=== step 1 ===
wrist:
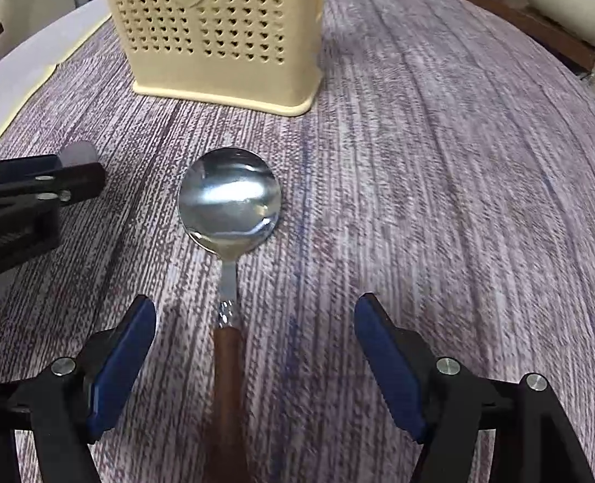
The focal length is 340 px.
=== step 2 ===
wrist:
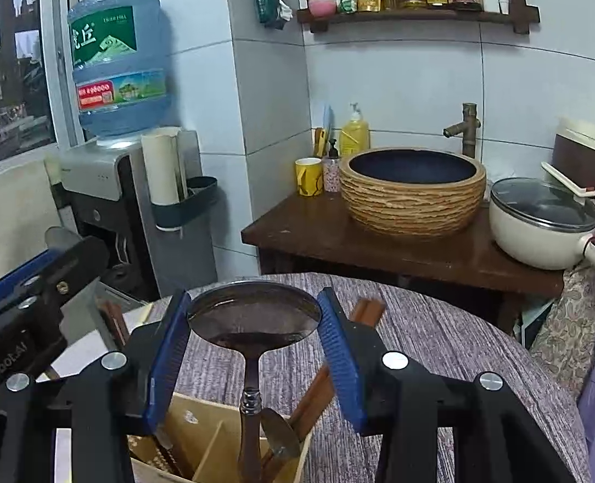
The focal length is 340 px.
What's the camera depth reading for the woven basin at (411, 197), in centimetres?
It's about 65 cm away.

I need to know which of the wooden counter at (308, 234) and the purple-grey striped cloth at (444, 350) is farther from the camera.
The farther one is the wooden counter.

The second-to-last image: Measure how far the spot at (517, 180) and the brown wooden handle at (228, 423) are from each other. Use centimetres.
Close to 20 cm.

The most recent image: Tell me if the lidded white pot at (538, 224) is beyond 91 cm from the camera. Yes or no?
no

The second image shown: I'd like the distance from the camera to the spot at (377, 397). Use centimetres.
Its depth is about 7 cm.

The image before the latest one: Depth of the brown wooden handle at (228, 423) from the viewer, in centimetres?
10 cm, roughly.

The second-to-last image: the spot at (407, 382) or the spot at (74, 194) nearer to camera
The spot at (407, 382).

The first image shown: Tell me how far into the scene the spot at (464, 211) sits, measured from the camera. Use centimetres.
Close to 16 cm.

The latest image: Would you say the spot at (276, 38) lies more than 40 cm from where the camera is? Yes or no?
yes

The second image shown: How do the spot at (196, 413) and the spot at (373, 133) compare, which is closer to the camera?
The spot at (196, 413).

